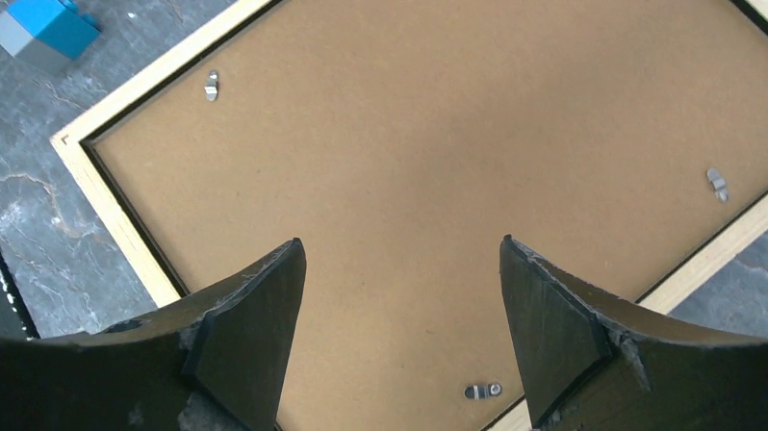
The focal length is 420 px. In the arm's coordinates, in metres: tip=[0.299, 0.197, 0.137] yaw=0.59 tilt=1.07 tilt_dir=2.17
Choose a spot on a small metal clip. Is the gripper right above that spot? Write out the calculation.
Small metal clip: at (715, 178)
Going straight down, the gripper lands at: (408, 261)
Gap right in the image ≈ 0.196 m
Gap up in the image ≈ 0.050 m
Image right, in the arm's axes = (cos(yaw), sin(yaw)) = (cos(0.59), sin(0.59)) = (0.831, 0.556)
Image up, in the arm's axes = (-sin(yaw), cos(yaw)) = (-0.556, 0.831)
Move = gap right × image right + gap up × image up = 0.196 × (0.831, 0.556) + 0.050 × (-0.556, 0.831) = (0.135, 0.151) m
Goal = tip + move = (0.299, 0.197) + (0.135, 0.151) = (0.434, 0.348) m
Distance to move = √(0.135² + 0.151²) = 0.203 m
Lined up (within 0.02 m)? 0.203 ≥ 0.02, so no
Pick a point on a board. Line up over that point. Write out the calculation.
Board: at (437, 98)
Going straight down, the gripper lands at: (408, 261)
Gap right in the image ≈ 0.020 m
Gap up in the image ≈ 0.108 m
Image right, in the arm's axes = (cos(yaw), sin(yaw)) = (cos(0.59), sin(0.59)) = (0.831, 0.556)
Image up, in the arm's axes = (-sin(yaw), cos(yaw)) = (-0.556, 0.831)
Move = gap right × image right + gap up × image up = 0.020 × (0.831, 0.556) + 0.108 × (-0.556, 0.831) = (-0.043, 0.101) m
Goal = tip + move = (0.299, 0.197) + (-0.043, 0.101) = (0.256, 0.298) m
Distance to move = √((-0.043)² + 0.101²) = 0.110 m
Lined up before the move (within 0.02 m)? 0.110 ≥ 0.02, so no
